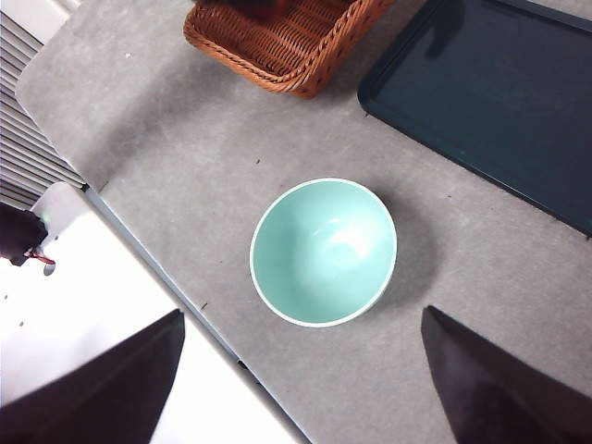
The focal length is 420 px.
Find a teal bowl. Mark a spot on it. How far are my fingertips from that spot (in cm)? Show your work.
Where the fingertips would meet: at (306, 320), depth ≈ 12.3 cm
Teal bowl: at (324, 245), depth ≈ 37.6 cm
Ahead = object depth − fingertip depth = 37.6 − 12.3 = 25.3 cm
Right of the fingertips ≈ 1.8 cm
Down from the fingertips ≈ -0.7 cm
Straight-line distance = √(ahead² + right² + down²) = √(25.3² + 1.8² + (-0.7)²) = 25.4 cm
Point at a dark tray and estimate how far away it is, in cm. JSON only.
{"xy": [484, 79], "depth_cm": 37.4}
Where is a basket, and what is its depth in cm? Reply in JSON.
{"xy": [290, 55], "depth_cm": 46.1}
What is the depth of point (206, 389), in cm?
37.7
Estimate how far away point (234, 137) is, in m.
0.465
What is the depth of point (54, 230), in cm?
52.0
